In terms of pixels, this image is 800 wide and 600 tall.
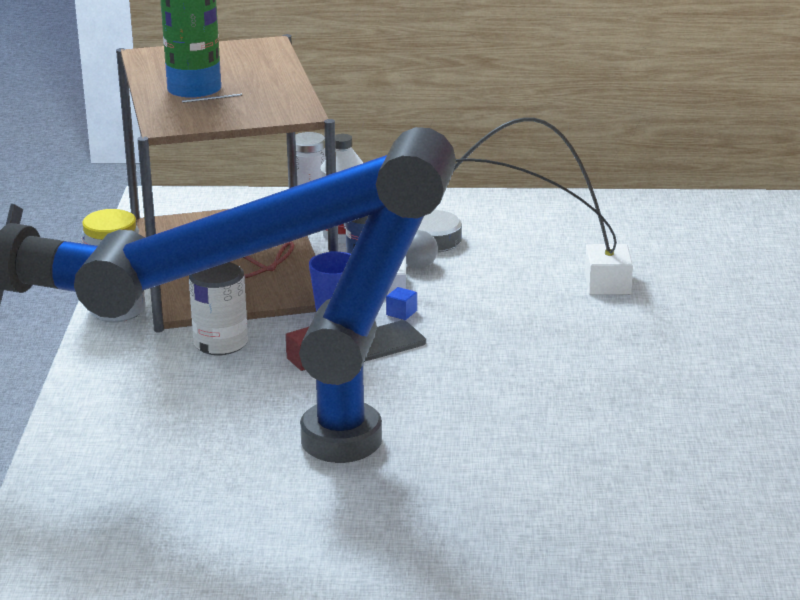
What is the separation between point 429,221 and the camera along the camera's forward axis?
267.2 cm

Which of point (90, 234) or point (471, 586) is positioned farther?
point (90, 234)

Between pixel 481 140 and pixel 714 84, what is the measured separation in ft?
2.22

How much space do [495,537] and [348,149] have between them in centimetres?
82.4

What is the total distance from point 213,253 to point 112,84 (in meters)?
2.65

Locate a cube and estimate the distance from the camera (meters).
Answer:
(401,303), 2.458 meters

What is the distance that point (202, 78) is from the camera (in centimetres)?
243.6

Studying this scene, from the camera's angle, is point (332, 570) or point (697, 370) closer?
point (332, 570)

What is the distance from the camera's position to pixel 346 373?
2094mm

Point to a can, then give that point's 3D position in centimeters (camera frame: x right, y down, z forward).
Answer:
(219, 309), at (-24.0, 1.3, 235.0)

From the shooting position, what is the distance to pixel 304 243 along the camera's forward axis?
2.66 m

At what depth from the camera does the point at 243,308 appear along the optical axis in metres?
2.38

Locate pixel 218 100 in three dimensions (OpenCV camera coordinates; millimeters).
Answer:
(-250, -275, 2434)

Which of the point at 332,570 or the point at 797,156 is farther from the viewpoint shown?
the point at 797,156

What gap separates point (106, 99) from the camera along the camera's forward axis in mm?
4608

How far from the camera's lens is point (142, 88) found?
2478 millimetres

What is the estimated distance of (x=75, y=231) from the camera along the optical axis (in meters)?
4.33

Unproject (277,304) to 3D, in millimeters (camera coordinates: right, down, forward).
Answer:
(-173, 6, 2491)

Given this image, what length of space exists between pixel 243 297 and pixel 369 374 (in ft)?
0.66
